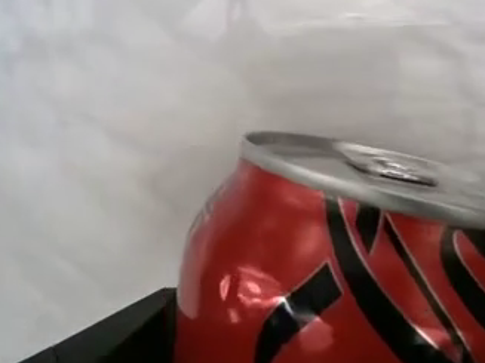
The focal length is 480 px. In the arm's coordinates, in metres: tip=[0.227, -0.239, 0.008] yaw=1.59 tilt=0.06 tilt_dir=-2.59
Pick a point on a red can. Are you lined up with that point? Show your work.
Red can: at (367, 331)
Where the gripper would land: (333, 307)
Offset right in the image ≈ 0.003 m
Offset up in the image ≈ 0.014 m (measured parallel to the ground, though from here the point appears below the landing spot)
Image right, in the arm's axes = (cos(yaw), sin(yaw)) = (cos(1.59), sin(1.59)) = (-0.019, 1.000)
Image up, in the arm's axes = (-sin(yaw), cos(yaw)) = (-1.000, -0.019)
Move = offset right × image right + offset up × image up = 0.003 × (-0.019, 1.000) + 0.014 × (-1.000, -0.019) = (-0.014, 0.003) m
Goal = tip + move = (0.227, -0.239) + (-0.014, 0.003) = (0.213, -0.236) m
Length of the move = √((-0.014)² + 0.003²) = 0.014 m
Lined up (within 0.02 m)? 0.014 < 0.02, so yes
